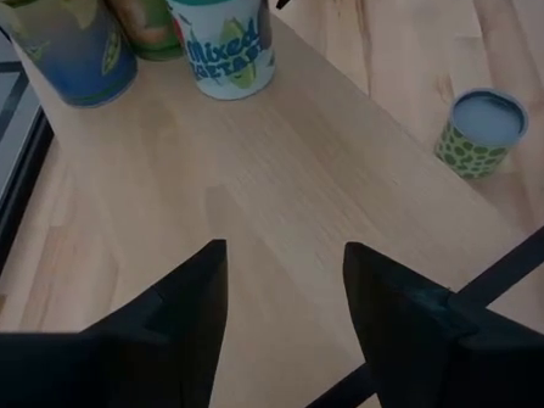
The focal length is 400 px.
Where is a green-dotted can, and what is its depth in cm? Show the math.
Location: (487, 126)
Endpoints: (451, 107), (506, 153)
Size in the image = sqrt((506 - 451)^2 + (153 - 107)^2) = 72 px
True size: about 6.3 cm
Depth = focal length * true size / size in the image = 400 * 6.3 / 72 = 35.0 cm
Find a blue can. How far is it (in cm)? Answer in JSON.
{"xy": [45, 6], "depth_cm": 22.9}
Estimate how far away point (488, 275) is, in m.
0.170
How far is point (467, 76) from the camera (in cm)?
44.4
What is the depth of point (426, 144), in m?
0.411
